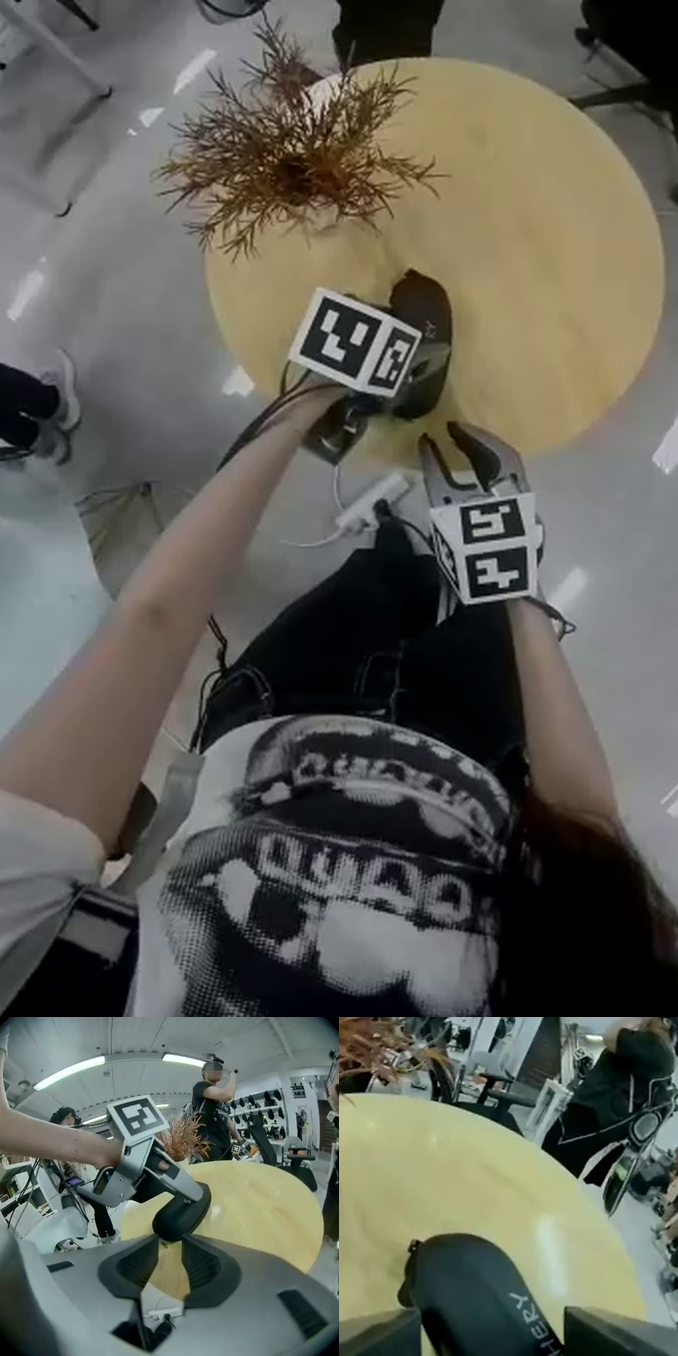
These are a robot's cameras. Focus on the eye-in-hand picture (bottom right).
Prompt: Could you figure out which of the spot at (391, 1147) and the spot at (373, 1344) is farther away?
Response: spot at (391, 1147)

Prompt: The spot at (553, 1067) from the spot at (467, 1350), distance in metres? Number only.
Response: 5.361

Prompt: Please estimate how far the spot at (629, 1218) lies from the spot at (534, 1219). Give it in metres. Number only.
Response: 2.311

